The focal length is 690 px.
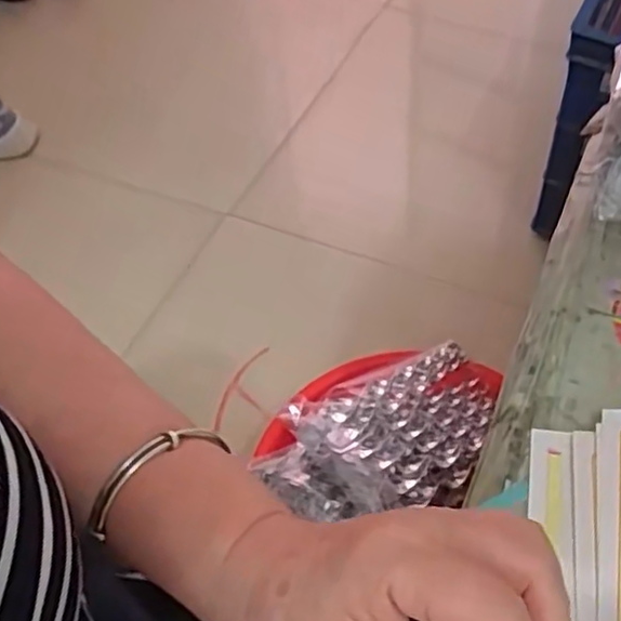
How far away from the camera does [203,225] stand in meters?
1.371

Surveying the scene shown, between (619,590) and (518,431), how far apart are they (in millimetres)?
92

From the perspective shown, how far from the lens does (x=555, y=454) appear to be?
0.331m

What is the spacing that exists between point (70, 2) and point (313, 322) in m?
1.165

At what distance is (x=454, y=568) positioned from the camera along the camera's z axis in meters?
0.205

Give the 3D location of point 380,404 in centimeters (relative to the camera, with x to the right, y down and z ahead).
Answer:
(9.0, 11.8, 84.6)

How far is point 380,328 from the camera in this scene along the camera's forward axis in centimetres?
124.6

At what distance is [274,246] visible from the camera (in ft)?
4.284

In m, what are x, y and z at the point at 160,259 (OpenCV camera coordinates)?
(-0.263, -0.089, 1.376)

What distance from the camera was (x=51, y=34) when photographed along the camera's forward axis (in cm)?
193.0

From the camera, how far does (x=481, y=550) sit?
0.691 ft

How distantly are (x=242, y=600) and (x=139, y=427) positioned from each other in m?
0.088

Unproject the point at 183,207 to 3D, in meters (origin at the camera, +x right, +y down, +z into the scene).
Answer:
(-0.224, -0.188, 1.389)

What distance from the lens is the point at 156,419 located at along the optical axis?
0.970 ft

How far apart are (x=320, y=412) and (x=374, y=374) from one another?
0.116 meters

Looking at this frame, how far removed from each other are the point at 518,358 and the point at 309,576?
199mm

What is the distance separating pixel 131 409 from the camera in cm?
29.6
